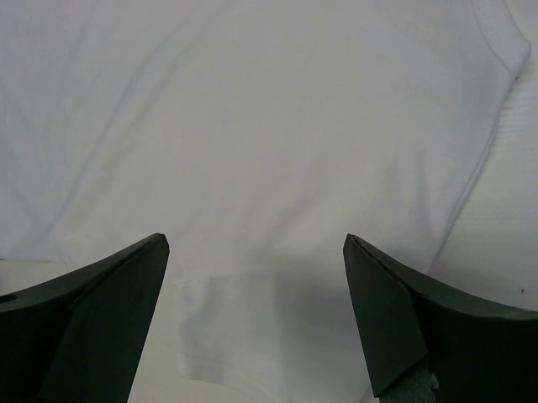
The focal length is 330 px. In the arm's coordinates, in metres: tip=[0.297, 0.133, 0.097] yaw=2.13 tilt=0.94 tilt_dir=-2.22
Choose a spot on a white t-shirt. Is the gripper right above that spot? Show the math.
White t-shirt: at (255, 130)
Spot straight below the gripper: (313, 228)
Offset right in the image ≈ -0.044 m
Offset up in the image ≈ 0.069 m
Image right, in the arm's axes = (cos(yaw), sin(yaw)) = (cos(2.13), sin(2.13)) = (-0.531, 0.848)
Image up, in the arm's axes = (-sin(yaw), cos(yaw)) = (-0.848, -0.531)
Move = offset right × image right + offset up × image up = -0.044 × (-0.531, 0.848) + 0.069 × (-0.848, -0.531) = (-0.035, -0.074) m
Goal = tip + move = (0.297, 0.133) + (-0.035, -0.074) = (0.262, 0.059) m
Distance to move = √((-0.035)² + (-0.074)²) = 0.082 m
Lined up (within 0.02 m)? 0.082 ≥ 0.02, so no
